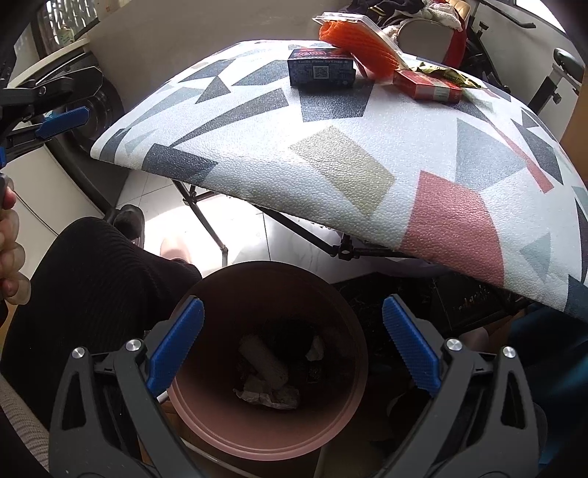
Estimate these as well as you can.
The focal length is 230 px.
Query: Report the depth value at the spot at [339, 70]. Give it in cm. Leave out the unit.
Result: 21.7
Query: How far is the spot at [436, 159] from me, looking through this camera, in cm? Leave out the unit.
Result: 15.3
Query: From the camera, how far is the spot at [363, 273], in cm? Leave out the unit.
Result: 62.0
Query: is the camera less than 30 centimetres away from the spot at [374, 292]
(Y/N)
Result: N
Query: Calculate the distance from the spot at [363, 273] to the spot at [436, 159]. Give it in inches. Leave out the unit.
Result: 19.9
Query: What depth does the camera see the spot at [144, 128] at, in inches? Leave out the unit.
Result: 9.8
